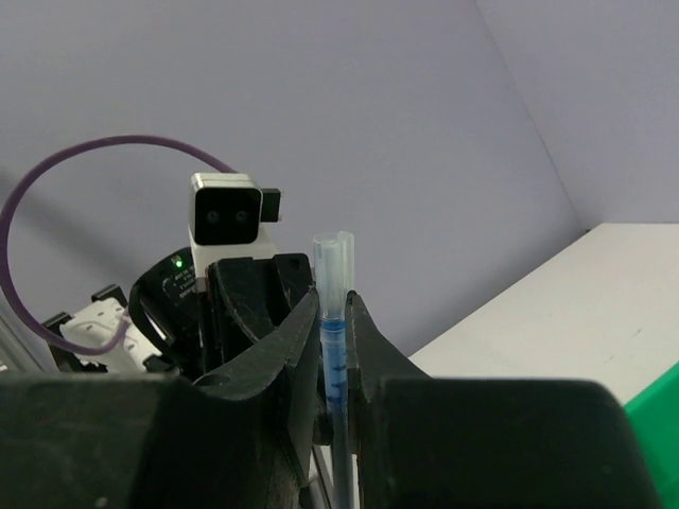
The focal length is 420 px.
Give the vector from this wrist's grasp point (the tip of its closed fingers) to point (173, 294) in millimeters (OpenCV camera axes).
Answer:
(-120, 12, 148)

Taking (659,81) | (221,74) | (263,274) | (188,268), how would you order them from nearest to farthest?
(263,274)
(188,268)
(659,81)
(221,74)

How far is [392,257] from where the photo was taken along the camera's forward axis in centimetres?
80.7

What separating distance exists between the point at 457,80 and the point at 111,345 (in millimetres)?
742

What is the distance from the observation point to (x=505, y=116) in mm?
846

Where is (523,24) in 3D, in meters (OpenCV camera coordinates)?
(0.316, -0.410, 0.745)

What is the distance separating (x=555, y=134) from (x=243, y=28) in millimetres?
627

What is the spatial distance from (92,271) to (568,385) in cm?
76.5

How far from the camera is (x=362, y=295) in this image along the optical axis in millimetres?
798

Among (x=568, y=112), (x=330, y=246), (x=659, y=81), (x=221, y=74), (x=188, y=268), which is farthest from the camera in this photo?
(x=568, y=112)

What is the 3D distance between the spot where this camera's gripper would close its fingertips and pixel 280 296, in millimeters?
92

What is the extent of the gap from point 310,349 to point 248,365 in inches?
0.98

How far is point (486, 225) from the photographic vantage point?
85.3cm

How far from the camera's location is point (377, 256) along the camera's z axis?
800 millimetres

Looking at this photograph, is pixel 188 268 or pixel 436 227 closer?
pixel 188 268

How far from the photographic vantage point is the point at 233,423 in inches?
1.85

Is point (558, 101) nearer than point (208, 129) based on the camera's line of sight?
No

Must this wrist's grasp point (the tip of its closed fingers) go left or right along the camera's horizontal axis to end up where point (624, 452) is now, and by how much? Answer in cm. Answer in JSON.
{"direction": "right", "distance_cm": 2.6}

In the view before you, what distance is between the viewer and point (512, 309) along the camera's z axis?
2.304 feet

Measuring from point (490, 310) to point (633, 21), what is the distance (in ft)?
1.581

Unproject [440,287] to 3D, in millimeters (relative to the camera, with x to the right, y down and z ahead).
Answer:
(184, 73, 837)

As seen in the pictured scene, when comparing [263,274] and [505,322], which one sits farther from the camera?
[505,322]

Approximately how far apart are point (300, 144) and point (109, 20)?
35.6cm

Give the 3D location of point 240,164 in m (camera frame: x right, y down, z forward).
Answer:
(-0.189, -0.150, 0.723)

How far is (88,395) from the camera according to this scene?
33 mm

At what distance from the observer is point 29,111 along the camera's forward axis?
25.18 inches

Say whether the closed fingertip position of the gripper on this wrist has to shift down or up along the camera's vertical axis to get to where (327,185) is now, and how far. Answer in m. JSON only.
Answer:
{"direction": "up", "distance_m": 0.141}
